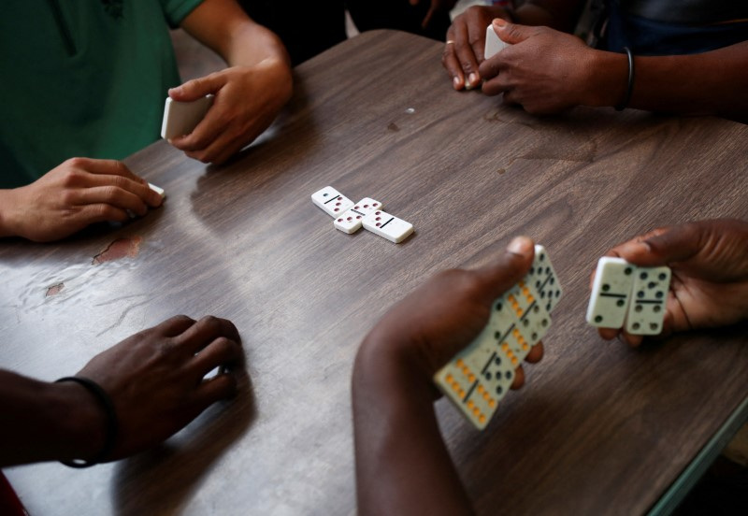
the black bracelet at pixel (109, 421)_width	2.5 in
